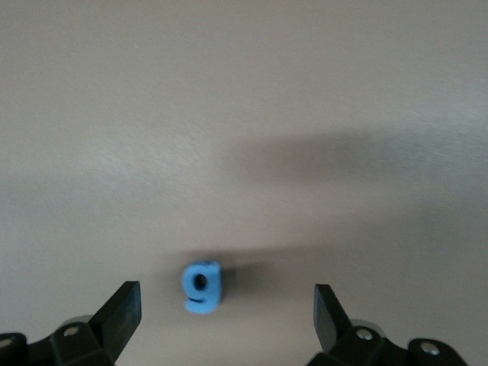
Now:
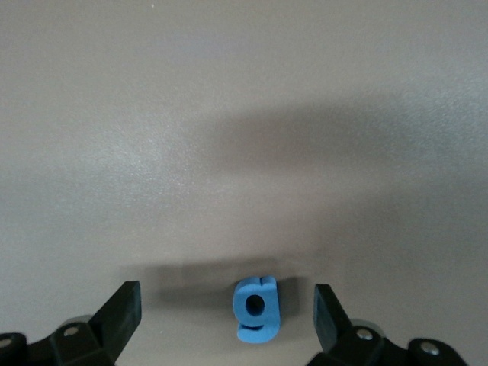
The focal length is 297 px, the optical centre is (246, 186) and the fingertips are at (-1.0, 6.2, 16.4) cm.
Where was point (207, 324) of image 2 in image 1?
[162, 296]
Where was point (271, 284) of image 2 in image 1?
[214, 266]
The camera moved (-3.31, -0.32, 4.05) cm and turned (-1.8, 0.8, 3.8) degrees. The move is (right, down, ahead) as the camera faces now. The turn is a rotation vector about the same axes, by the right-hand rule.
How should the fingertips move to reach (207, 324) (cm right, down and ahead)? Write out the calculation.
Same point in image 1: (162, 296)
Lens distortion: small
Corrected for the turn = (162, 296) rotated by (1.8, -0.8, -3.8) degrees = (166, 291)
Parallax in x = 166 - 207 = -41 px
Pixels from centre = 166 - 246 = -80 px
Depth = (focal length * move right - pixels from centre * move ahead) / parallax = (297 * (-3.31) - (-80) * 4.05) / (-41) = (-983.07 - (-324)) / (-41) = -659.07 / (-41) = 16.1 cm
Right of the camera = (x - centre x) * depth / focal length = (207 - 246) * 16.1 / 297 = -2.1 cm
Down from the camera = (y - centre y) * depth / focal length = (324 - 186) * 16.1 / 297 = 7.5 cm
From the fingertips = (right, down, depth) - fingertips = (-2.1, 7.5, 16.1) - (-1.0, 6.2, 16.4) = (-1.1, 1.3, -0.3) cm
Between the fingers? maybe
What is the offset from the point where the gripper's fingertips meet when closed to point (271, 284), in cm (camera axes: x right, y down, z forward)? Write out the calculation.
Same point in image 1: (214, 266)
Lens distortion: small
Corrected for the turn = (214, 266) rotated by (1.8, -0.8, -3.8) degrees = (215, 258)
Parallax in x = 215 - 271 = -56 px
Pixels from centre = 215 - 246 = -31 px
Depth = (focal length * move right - pixels from centre * move ahead) / parallax = (297 * (-3.31) - (-31) * 4.05) / (-56) = (-983.07 - (-125.55)) / (-56) = -857.52 / (-56) = 15.3 cm
Right of the camera = (x - centre x) * depth / focal length = (271 - 246) * 15.3 / 297 = 1.3 cm
Down from the camera = (y - centre y) * depth / focal length = (284 - 186) * 15.3 / 297 = 5.0 cm
From the fingertips = (right, down, depth) - fingertips = (1.3, 5.0, 15.3) - (-1.0, 6.2, 16.4) = (2.3, -1.2, -1.1) cm
Between the fingers? maybe
